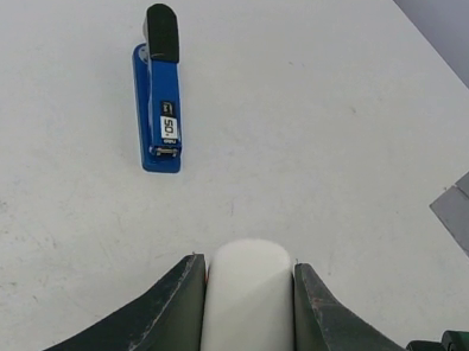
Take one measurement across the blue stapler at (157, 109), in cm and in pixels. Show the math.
Actual span ~ 14.7 cm
Edge pixels: (154, 5), (159, 171)
Span in pixels = sqrt((159 - 154)**2 + (171 - 5)**2) = 166 px
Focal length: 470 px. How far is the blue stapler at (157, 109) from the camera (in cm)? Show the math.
Depth = focal length * actual span / span in pixels = 470 * 14.7 / 166 = 41.6 cm
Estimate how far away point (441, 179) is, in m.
0.53
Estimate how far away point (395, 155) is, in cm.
52.3
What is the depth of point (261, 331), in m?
0.12
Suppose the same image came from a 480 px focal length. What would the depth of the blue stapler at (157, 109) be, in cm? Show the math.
Depth = focal length * actual span / span in pixels = 480 * 14.7 / 166 = 42.5 cm
